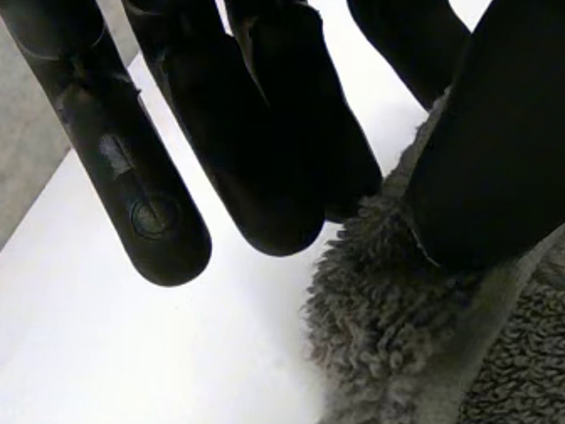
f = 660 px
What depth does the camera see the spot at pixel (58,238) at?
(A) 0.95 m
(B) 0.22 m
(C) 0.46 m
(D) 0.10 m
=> C
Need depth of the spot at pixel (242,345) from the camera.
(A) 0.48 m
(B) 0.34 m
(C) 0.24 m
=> C
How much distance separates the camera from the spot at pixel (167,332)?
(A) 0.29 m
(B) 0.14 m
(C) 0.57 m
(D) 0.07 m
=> A
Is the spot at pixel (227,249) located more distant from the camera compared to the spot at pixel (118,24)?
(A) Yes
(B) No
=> B
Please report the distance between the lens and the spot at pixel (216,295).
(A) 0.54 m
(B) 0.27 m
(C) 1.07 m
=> B
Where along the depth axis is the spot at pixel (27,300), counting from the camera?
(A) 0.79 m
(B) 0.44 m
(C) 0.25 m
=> B
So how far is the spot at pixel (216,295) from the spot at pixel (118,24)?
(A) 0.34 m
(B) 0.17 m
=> A
